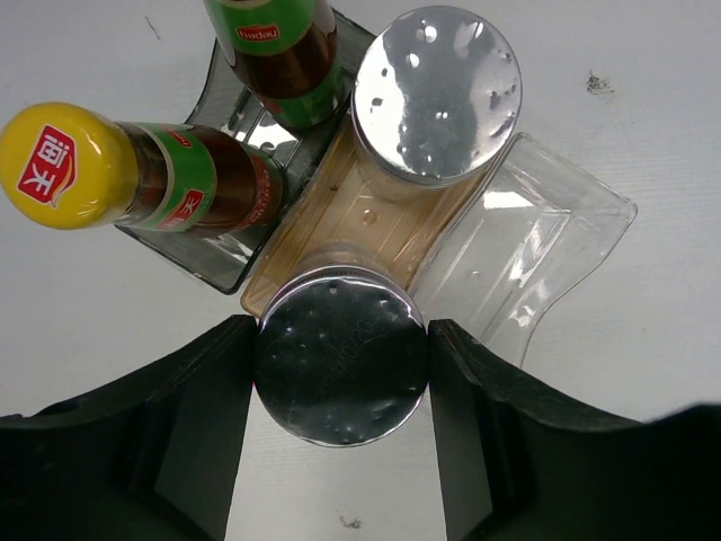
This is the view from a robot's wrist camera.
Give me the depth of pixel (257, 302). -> 25.3 cm
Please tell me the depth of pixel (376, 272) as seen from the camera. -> 13.5 cm
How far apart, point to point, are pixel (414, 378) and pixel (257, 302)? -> 14.3 cm
